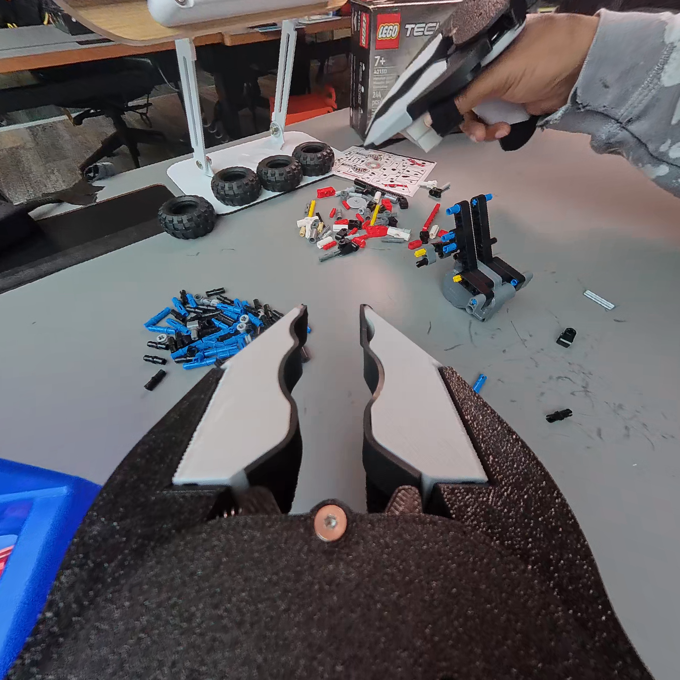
**Determine whether the part-built model located at x=478, y=265 is positioned farther from the camera than the blue bin located at x=29, y=533.**
Yep

**Estimate the distance from the camera to the grey table located at x=368, y=279. Answer in inches. Number only.**
10.6

**For the black pin located at x=558, y=415 and the point at x=163, y=426, whose distance to the camera is larger?**
black pin located at x=558, y=415

